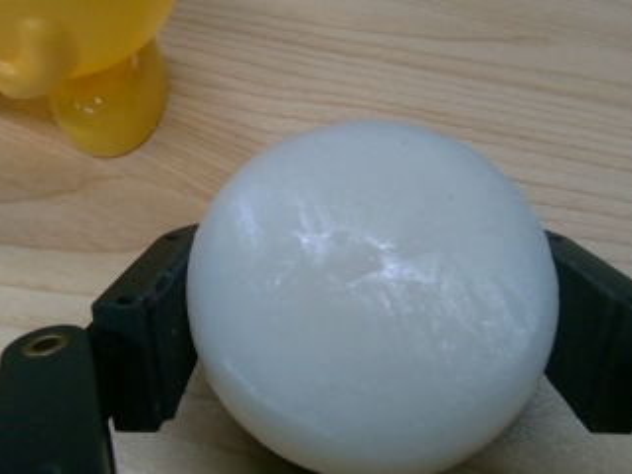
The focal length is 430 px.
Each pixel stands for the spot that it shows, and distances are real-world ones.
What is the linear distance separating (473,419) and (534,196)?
0.250 feet

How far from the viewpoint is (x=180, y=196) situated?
4.74 inches

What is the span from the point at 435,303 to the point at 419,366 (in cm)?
1.0

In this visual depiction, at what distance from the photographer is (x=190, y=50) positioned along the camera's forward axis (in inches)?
5.75

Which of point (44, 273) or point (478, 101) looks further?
point (478, 101)

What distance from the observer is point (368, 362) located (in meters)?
0.065

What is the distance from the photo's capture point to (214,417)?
0.095 metres

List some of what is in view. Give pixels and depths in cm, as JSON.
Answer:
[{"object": "bowl", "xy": [30, 50], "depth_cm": 8.6}, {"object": "smooth white ball", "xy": [374, 297], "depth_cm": 6.8}]

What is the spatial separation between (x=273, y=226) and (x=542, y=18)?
0.450 ft

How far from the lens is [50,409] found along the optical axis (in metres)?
0.053

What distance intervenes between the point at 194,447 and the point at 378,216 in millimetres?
65

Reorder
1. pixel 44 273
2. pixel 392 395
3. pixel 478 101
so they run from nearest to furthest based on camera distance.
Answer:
pixel 392 395 < pixel 44 273 < pixel 478 101

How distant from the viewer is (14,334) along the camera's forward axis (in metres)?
0.105

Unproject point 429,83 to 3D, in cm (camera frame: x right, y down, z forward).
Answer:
(3.6, -4.9, 13.7)

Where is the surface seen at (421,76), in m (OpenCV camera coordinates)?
(0.034, -0.052, 0.138)

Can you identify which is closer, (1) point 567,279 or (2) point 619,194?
(1) point 567,279

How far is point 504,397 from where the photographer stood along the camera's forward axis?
0.065 meters

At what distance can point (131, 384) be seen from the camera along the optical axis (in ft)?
0.225
